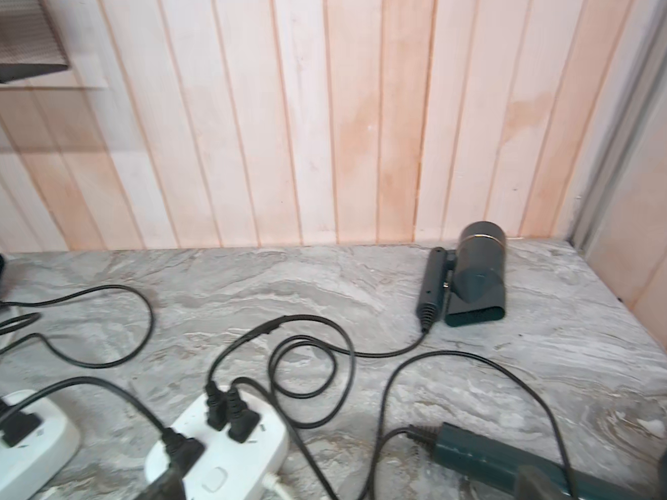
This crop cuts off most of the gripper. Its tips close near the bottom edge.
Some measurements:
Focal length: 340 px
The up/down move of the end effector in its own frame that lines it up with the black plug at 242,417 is 0.133 meters down.
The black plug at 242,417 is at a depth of 0.295 meters.
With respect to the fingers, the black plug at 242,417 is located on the left.
